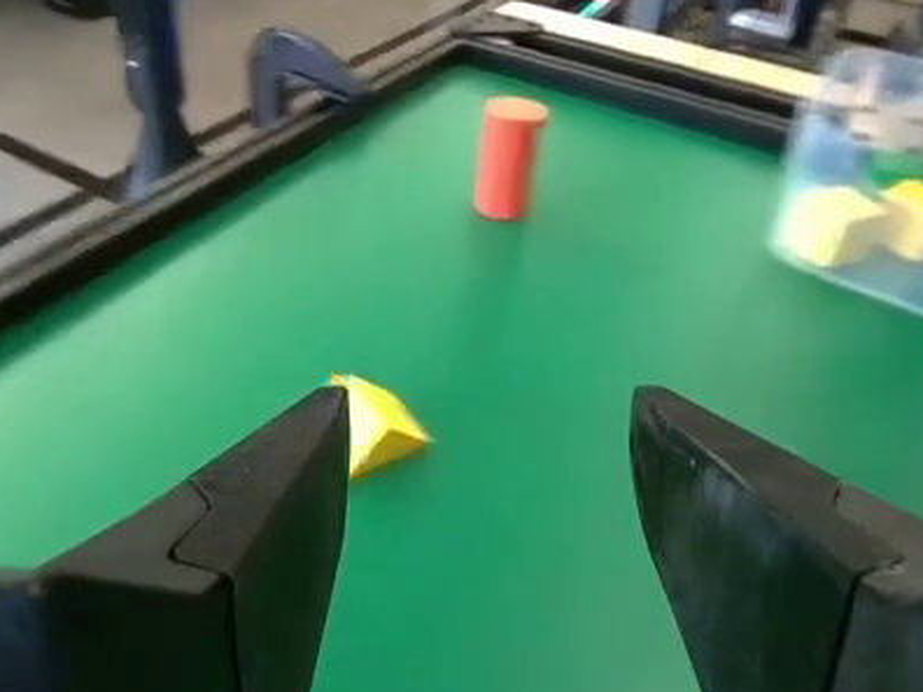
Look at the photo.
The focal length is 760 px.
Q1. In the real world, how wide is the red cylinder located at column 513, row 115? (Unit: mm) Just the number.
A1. 30

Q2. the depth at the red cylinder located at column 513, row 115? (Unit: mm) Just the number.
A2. 391

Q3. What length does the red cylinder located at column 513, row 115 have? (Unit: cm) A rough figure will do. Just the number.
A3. 7

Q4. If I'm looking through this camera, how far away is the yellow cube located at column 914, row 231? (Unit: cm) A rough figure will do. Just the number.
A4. 35

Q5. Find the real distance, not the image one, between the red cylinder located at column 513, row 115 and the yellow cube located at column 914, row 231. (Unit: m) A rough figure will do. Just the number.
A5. 0.20

